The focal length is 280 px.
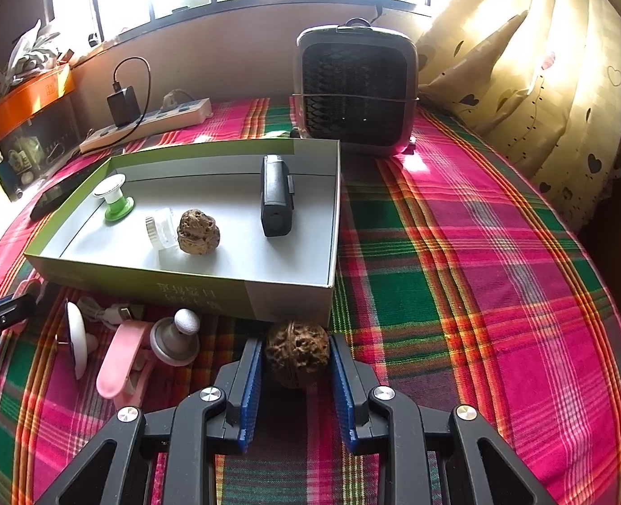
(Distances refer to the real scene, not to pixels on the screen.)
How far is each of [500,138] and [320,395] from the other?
0.67 meters

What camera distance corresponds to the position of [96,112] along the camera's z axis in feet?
1.49

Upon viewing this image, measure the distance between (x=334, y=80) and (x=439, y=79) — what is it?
0.980ft

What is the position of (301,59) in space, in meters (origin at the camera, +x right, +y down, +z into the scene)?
(-0.005, -0.178, 0.209)

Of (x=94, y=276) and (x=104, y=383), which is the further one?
(x=94, y=276)

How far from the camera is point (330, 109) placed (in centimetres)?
23.3

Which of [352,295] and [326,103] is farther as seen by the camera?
[326,103]

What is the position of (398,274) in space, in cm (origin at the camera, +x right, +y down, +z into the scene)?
(5.4, 1.3, 16.2)

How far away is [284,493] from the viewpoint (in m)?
0.08

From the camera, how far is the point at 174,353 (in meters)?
0.11

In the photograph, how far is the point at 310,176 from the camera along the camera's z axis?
0.764ft

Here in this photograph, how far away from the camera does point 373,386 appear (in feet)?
0.27

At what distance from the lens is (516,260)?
0.17 metres

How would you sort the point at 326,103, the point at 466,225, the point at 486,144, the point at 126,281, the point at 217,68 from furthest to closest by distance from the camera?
the point at 217,68, the point at 486,144, the point at 326,103, the point at 466,225, the point at 126,281

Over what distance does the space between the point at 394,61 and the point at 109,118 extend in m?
0.63

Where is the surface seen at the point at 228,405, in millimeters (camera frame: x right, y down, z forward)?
(-24, 45, 71)

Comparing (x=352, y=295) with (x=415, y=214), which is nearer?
(x=352, y=295)

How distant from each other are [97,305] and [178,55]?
1.735 feet

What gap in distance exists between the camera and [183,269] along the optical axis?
0.539ft

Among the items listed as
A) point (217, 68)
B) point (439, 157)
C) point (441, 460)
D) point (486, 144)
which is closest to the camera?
point (441, 460)

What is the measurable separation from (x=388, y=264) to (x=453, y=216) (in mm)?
87

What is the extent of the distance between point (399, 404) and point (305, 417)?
54 millimetres

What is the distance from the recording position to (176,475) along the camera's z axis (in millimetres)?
42
